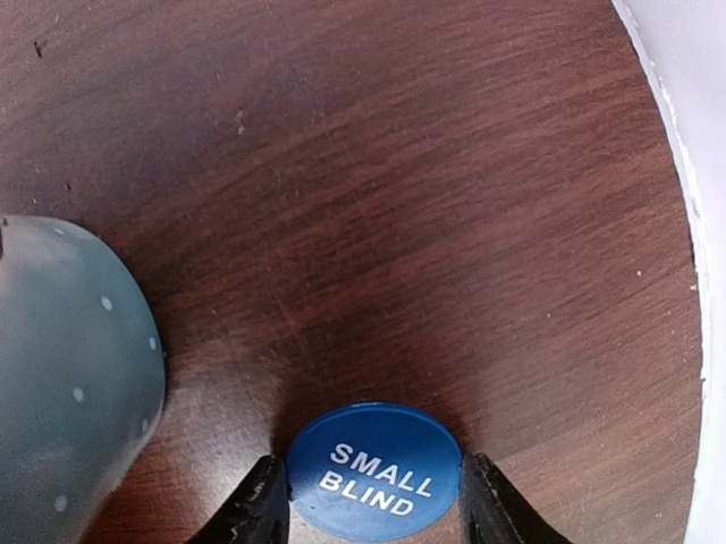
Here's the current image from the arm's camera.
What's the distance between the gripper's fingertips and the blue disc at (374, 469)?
about 0.006 m

